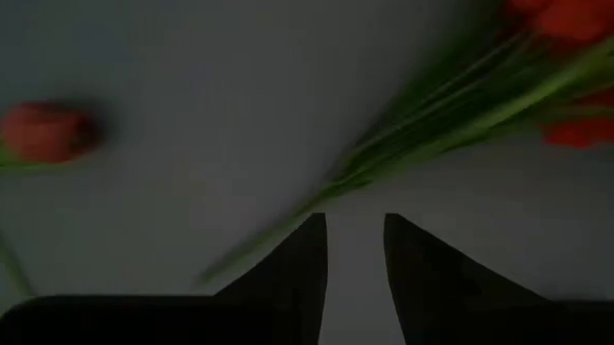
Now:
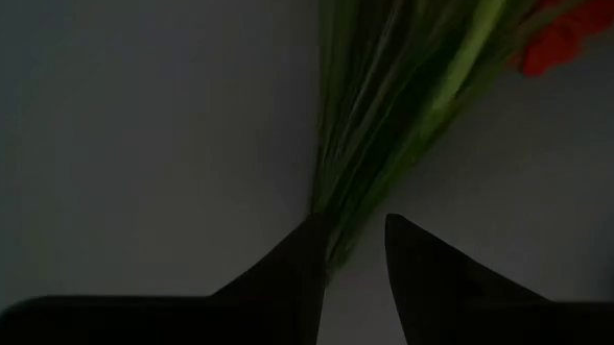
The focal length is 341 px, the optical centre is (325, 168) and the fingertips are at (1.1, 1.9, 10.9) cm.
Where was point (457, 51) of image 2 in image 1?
[514, 99]
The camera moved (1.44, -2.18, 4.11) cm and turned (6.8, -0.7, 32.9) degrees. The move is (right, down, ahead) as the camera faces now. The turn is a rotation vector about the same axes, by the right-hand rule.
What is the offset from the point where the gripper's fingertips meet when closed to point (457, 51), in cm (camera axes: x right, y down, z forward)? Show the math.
Match in image 1: (514, 99)
Lens distortion: too large to triangulate
Depth by eye: about 9.9 cm
Right of the camera = (x - centre x) * depth / focal length = (457 - 325) * 9.9 / 341 = 3.8 cm
Down from the camera = (y - centre y) * depth / focal length = (51 - 168) * 9.9 / 341 = -3.4 cm
From the fingertips = (right, down, depth) - fingertips = (3.8, -3.4, 9.9) - (1.1, 1.9, 10.9) = (2.7, -5.3, -1.0) cm
Between the fingers? no
